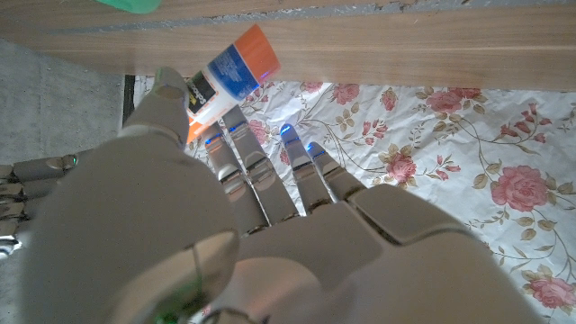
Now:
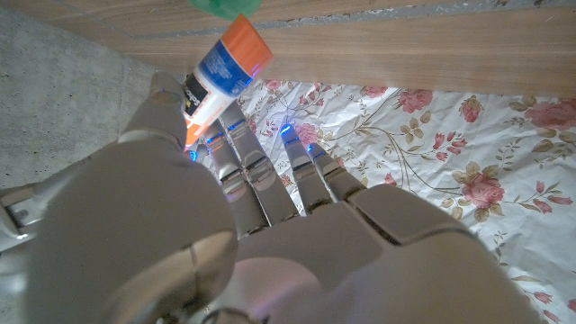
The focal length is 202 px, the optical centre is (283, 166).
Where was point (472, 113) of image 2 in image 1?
[390, 103]
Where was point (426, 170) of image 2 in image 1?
[358, 154]
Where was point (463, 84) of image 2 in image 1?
[382, 77]
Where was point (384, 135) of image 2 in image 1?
[323, 126]
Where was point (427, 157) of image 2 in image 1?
[358, 143]
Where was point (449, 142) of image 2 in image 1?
[374, 128]
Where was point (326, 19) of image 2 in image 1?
[247, 17]
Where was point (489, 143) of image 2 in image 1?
[403, 127]
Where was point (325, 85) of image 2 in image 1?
[268, 81]
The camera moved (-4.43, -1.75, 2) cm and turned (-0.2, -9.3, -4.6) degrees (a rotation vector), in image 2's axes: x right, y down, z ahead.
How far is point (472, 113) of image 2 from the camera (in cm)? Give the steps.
Same point in image 1: (390, 103)
Lens distortion: small
With the camera's turn undone = (390, 103) rotated by (0.2, 9.3, 4.6) degrees = (442, 106)
Disparity in x = 442 - 472 = -30 px
Pixels from centre = 442 - 283 = 159 px
Depth = (focal length * move right - pixels from centre * move ahead) / disparity = (202 * (-4.43) - 159 * 2) / (-30) = (-894.86 - 318) / (-30) = -1212.86 / (-30) = 40.4 cm
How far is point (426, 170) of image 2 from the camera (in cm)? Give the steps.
Same point in image 1: (358, 154)
Lens distortion: small
With the camera's turn undone = (358, 154) rotated by (0.2, 9.3, 4.6) degrees = (399, 160)
Disparity in x = 399 - 426 = -27 px
Pixels from centre = 399 - 283 = 116 px
Depth = (focal length * move right - pixels from centre * move ahead) / disparity = (202 * (-4.43) - 116 * 2) / (-27) = (-894.86 - 232) / (-27) = -1126.86 / (-27) = 41.7 cm
